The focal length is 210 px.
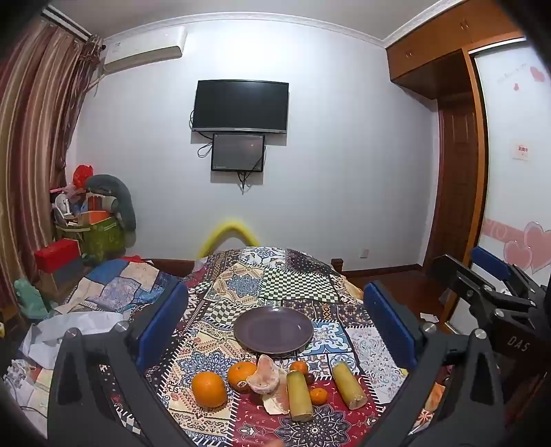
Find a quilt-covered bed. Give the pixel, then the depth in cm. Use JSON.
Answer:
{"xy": [114, 285], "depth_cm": 77.3}

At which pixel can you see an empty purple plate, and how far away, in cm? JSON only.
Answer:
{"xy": [274, 330], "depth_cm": 47.7}

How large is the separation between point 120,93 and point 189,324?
203.6cm

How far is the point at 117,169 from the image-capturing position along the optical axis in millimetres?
1420

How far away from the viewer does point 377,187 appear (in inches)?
70.00

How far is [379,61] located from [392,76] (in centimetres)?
20.4

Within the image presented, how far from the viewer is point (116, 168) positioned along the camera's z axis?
1416 mm

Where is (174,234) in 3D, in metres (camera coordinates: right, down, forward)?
(-0.854, 0.106, 1.634)

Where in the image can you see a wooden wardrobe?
(458,172)

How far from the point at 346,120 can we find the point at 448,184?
49.73 inches

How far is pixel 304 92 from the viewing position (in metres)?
1.501

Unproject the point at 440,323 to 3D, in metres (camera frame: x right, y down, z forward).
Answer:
(1.173, 0.726, 1.042)

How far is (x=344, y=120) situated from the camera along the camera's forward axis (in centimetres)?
159.5

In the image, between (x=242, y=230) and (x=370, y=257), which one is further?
(x=370, y=257)

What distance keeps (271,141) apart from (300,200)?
0.526 meters

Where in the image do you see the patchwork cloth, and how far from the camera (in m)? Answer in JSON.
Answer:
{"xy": [303, 285], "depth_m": 0.739}

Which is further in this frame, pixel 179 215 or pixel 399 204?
pixel 399 204

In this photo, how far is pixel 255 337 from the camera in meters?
0.447

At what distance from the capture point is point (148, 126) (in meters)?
1.391

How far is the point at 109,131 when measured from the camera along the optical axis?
1.327m

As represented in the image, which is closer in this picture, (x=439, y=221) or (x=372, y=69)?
(x=372, y=69)
